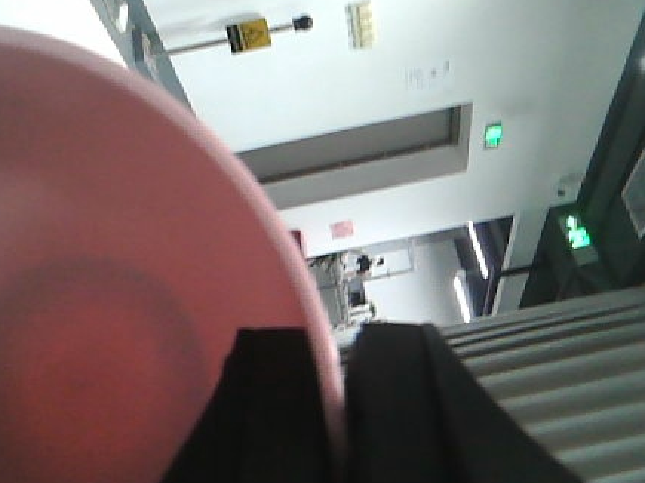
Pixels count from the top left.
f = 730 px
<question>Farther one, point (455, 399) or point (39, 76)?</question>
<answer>Point (39, 76) is deeper.</answer>
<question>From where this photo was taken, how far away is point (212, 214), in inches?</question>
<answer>Close to 5.5 in.</answer>
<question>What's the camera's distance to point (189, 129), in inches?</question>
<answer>I'd estimate 4.3 in.</answer>
